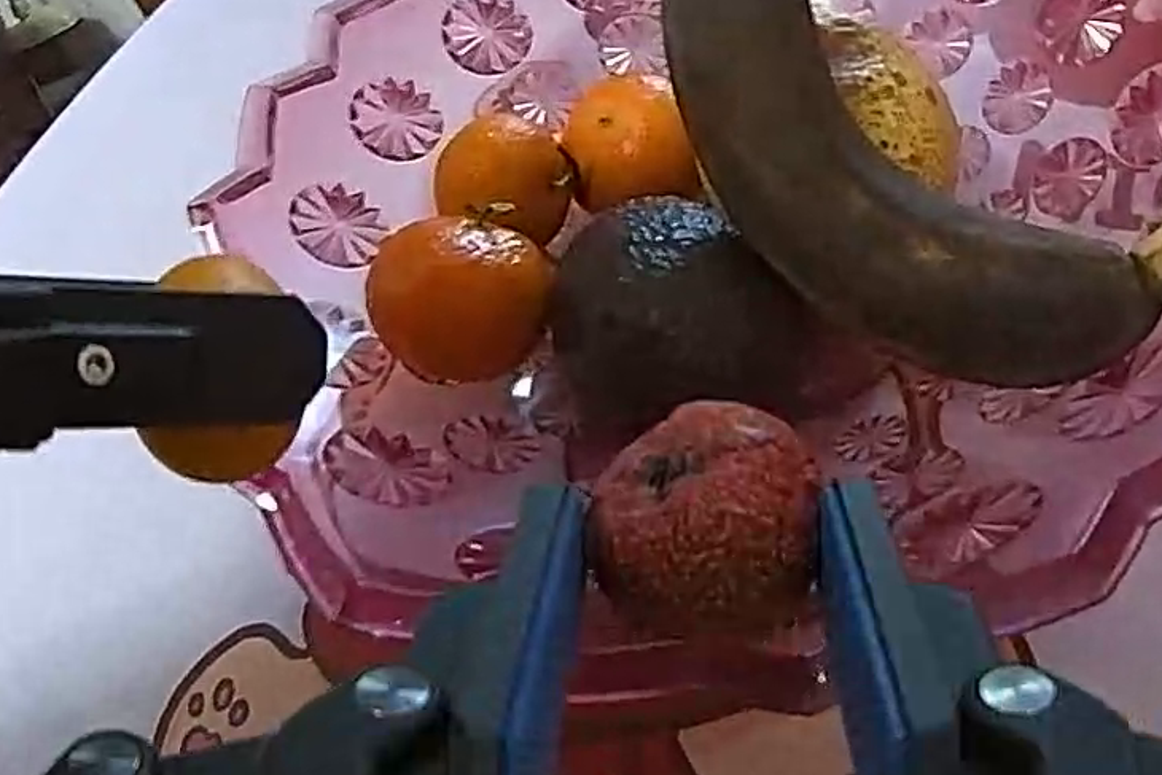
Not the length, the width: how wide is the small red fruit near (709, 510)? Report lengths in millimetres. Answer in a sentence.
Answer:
Edge to edge, the small red fruit near (709, 510) spans 28 mm.
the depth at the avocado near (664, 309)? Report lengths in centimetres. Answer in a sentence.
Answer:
The camera is separated from the avocado near (664, 309) by 20.2 cm.
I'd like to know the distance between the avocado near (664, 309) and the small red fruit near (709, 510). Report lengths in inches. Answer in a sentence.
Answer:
The avocado near (664, 309) and the small red fruit near (709, 510) sit about 3.7 in from each other.
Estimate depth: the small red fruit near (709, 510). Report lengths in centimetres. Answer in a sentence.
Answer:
Looking through the camera, the small red fruit near (709, 510) is about 11.2 cm away.
